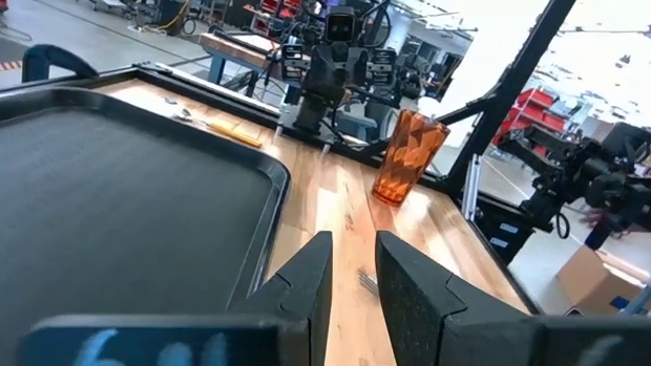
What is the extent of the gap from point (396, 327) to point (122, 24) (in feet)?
18.179

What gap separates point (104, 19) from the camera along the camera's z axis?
4373 millimetres

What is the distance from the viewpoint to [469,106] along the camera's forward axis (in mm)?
723

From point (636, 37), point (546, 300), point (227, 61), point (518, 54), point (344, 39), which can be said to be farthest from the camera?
point (636, 37)

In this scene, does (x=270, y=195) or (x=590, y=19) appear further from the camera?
(x=590, y=19)

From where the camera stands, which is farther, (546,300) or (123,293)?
(546,300)

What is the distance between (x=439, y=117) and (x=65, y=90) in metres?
0.665

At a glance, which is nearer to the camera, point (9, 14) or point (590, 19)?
point (9, 14)

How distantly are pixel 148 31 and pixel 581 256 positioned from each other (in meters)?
5.508

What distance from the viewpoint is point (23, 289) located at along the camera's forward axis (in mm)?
231

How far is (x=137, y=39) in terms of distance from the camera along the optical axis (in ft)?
13.867

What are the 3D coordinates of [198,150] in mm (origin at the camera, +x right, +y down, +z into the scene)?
(-193, -49, 519)

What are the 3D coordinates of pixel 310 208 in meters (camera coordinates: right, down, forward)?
(-0.022, 0.037, 0.493)

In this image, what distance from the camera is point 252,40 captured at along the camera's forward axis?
205.8cm

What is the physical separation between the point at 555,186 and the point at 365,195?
20.13 inches

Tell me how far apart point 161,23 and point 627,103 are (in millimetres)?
6199

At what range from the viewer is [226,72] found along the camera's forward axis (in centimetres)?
189.8

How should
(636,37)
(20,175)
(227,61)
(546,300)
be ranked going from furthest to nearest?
(636,37), (546,300), (227,61), (20,175)

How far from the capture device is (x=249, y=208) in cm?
42.9

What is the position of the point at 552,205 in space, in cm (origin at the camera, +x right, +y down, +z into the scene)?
(55.0, 5.3, 81.3)

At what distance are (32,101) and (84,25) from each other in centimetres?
467.1

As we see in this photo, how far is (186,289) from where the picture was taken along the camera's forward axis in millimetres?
281

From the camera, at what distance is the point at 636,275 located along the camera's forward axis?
101.34 inches
